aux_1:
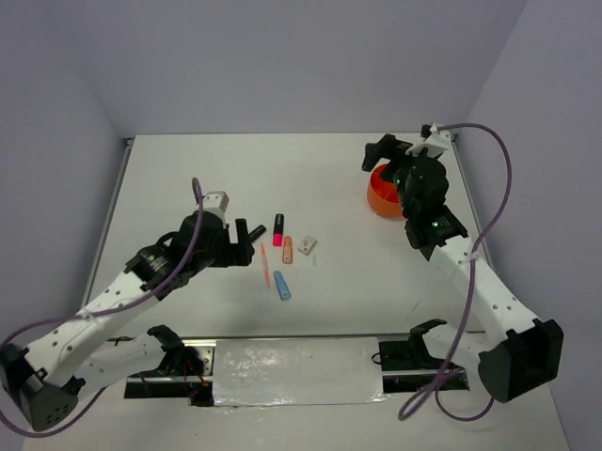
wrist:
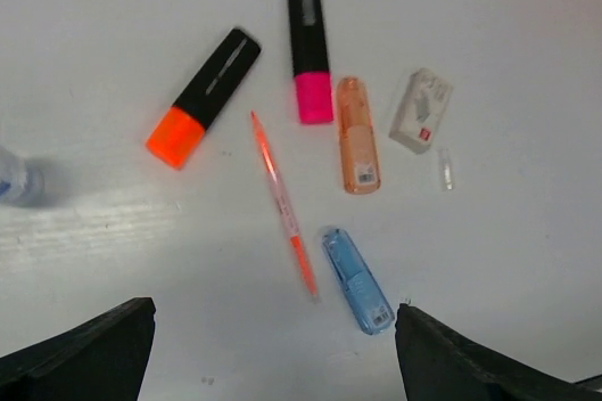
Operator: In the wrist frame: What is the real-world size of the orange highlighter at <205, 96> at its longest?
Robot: 0.104 m
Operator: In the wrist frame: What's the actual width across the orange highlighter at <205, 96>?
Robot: 0.026 m
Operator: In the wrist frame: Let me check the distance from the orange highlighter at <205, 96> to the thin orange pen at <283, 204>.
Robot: 0.089 m
